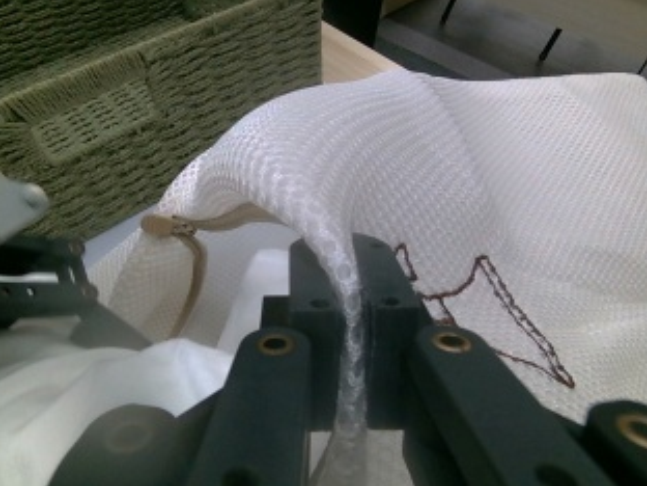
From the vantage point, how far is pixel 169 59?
0.965 ft

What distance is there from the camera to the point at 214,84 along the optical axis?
1.079 feet

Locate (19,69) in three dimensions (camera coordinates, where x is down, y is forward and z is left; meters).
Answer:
(-0.184, 0.456, 0.322)

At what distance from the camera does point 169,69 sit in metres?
0.30

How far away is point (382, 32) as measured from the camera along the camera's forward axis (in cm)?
171.7

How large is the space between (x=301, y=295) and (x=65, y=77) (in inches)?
10.02

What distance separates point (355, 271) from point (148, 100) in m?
0.27

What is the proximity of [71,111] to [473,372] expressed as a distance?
0.29 metres

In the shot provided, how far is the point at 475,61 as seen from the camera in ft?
5.23

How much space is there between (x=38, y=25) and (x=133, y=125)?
25.6 cm

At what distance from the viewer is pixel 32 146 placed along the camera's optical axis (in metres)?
0.27

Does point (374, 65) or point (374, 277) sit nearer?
point (374, 277)

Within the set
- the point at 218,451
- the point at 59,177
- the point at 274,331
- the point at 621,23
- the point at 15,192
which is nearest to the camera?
the point at 218,451

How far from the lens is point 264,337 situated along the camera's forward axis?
7.2 cm

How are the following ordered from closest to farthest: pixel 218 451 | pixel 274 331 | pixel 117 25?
pixel 218 451 < pixel 274 331 < pixel 117 25

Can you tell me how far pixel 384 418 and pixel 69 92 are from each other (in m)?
0.28

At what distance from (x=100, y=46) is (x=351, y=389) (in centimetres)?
54.5

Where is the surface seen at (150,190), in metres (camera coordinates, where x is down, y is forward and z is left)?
(-0.041, 0.344, 0.135)

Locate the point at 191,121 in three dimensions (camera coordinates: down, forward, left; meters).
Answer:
(-0.092, 0.334, 0.100)

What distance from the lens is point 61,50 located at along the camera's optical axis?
472 mm

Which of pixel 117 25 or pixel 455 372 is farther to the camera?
pixel 117 25

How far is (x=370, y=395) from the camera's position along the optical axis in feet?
0.27

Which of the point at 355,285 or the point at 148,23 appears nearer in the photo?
the point at 355,285
